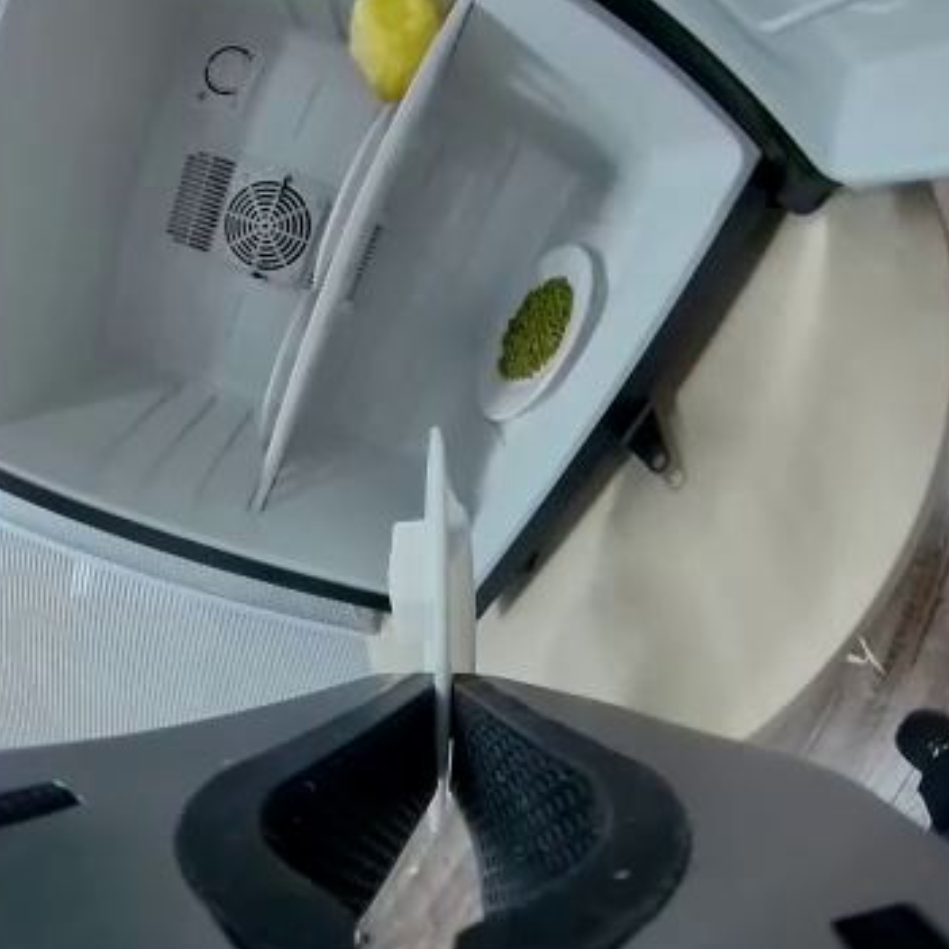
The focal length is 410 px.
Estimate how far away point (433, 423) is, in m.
0.455
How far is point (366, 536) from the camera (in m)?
0.332
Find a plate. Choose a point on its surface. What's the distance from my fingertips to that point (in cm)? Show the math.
Where the fingertips would meet: at (419, 673), depth ≈ 10.7 cm
Plate: at (504, 401), depth ≈ 32.8 cm
Ahead = object depth - fingertip depth = 32.8 - 10.7 = 22.1 cm
Right of the fingertips ≈ 5.5 cm
Down from the fingertips ≈ -11.8 cm
Distance = √(ahead² + right² + down²) = √(22.1² + 5.5² + (-11.8)²) = 25.6 cm
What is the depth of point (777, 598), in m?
0.154
